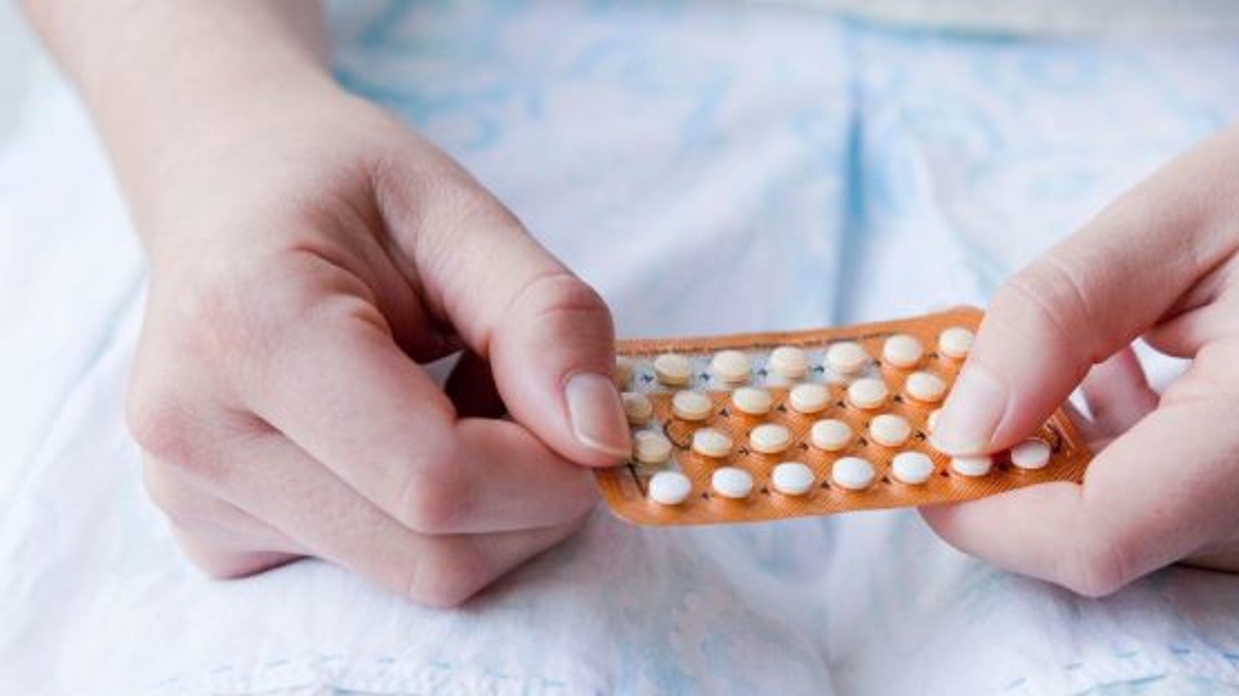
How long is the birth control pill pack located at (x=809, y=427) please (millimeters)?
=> 74 millimeters.
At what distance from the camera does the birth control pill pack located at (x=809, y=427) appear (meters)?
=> 0.429 meters.
